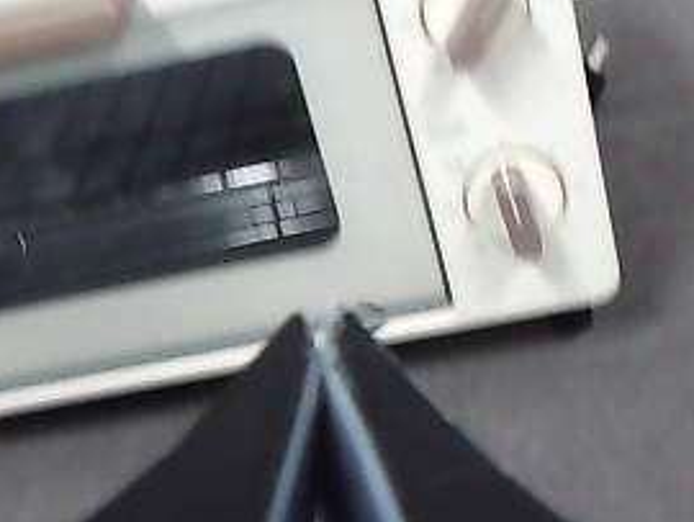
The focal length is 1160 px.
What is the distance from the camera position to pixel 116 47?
39.7 cm

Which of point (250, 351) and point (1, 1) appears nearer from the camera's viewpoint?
point (1, 1)

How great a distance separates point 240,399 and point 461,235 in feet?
1.083

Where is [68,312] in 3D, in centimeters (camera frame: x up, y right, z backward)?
(-2.0, -11.0, -46.1)

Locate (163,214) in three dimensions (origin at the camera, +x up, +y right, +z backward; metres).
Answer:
(0.017, -0.069, -0.437)

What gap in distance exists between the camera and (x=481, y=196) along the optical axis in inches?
16.65

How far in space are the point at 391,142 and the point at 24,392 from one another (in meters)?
0.186

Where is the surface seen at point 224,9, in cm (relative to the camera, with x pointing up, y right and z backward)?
(8.6, -4.2, -38.8)

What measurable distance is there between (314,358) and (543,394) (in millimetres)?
348

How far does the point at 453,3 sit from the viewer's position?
383 mm

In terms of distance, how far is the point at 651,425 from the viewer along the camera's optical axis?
1.402ft

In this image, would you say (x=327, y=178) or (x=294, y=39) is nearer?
(x=294, y=39)

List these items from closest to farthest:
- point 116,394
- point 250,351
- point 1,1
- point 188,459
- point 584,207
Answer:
point 188,459
point 1,1
point 584,207
point 250,351
point 116,394

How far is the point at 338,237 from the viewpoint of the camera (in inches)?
17.31

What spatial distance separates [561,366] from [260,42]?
17.7cm

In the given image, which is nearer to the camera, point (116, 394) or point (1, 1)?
point (1, 1)

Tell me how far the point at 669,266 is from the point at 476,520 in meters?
0.434

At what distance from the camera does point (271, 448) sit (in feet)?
0.325

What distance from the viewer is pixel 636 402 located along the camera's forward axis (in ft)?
1.436

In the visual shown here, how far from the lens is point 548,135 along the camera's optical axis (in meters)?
0.410

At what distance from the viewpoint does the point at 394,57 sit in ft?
1.301

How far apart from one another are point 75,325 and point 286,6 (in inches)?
6.31

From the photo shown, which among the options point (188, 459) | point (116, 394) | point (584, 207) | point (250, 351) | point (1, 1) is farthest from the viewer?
point (116, 394)
